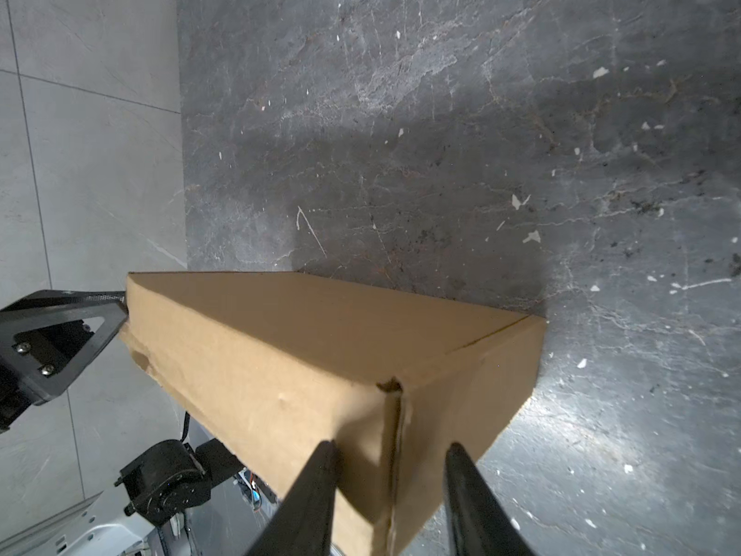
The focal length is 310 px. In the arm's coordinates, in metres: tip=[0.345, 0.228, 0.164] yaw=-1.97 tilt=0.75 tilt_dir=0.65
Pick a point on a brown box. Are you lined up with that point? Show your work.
Brown box: at (295, 360)
Where the gripper would land, going straight down: (387, 456)
Offset right in the image ≈ -0.033 m
Offset up in the image ≈ 0.023 m
Image right, in the arm's axes = (cos(yaw), sin(yaw)) = (cos(-1.97), sin(-1.97)) = (-0.389, -0.921)
Image up, in the arm's axes = (-sin(yaw), cos(yaw)) = (0.921, -0.389)
Move = offset right * image right + offset up * image up = -0.033 * (-0.389, -0.921) + 0.023 * (0.921, -0.389) = (0.034, 0.021) m
Goal = tip + move = (0.345, 0.228) + (0.034, 0.021) = (0.379, 0.249) m
Distance to move = sqrt(0.034^2 + 0.021^2) = 0.040 m
Lined up (within 0.02 m)? 0.040 >= 0.02, so no
